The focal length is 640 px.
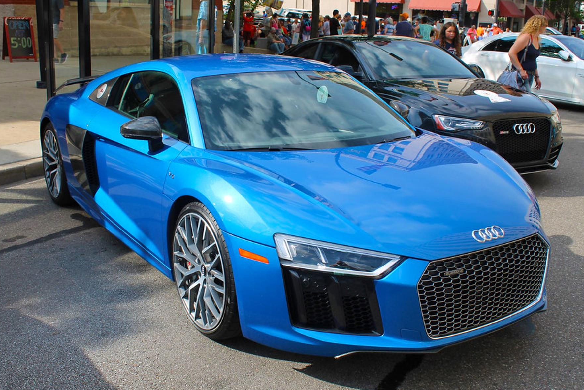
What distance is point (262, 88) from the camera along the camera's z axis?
418cm

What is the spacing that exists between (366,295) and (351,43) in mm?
5873

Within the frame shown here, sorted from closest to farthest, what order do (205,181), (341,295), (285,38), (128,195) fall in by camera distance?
(341,295) → (205,181) → (128,195) → (285,38)

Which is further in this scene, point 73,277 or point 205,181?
point 73,277

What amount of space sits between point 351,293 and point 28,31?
1567 centimetres

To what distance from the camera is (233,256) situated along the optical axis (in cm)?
304

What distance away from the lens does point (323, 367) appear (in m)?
3.16

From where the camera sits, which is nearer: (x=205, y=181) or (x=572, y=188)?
(x=205, y=181)

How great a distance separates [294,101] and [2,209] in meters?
3.26

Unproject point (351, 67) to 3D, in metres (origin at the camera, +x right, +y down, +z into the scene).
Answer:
(0.64, -1.38, 6.90)

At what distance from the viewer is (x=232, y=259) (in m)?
3.04

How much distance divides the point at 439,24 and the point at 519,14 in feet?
135

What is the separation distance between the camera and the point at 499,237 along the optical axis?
2974 millimetres

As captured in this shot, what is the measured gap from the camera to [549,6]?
74.3 meters

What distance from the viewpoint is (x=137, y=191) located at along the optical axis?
4003mm

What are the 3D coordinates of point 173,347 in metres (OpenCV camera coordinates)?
(-0.63, 0.81, 3.37)

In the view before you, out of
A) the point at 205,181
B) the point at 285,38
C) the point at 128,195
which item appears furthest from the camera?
the point at 285,38

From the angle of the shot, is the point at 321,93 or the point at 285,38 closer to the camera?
the point at 321,93

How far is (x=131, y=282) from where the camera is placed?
13.8 feet

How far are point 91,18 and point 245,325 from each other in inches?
381

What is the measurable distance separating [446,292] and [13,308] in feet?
8.47

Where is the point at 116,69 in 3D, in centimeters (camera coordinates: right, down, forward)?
(-144, -103, 524)

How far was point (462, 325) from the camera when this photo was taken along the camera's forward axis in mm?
2905
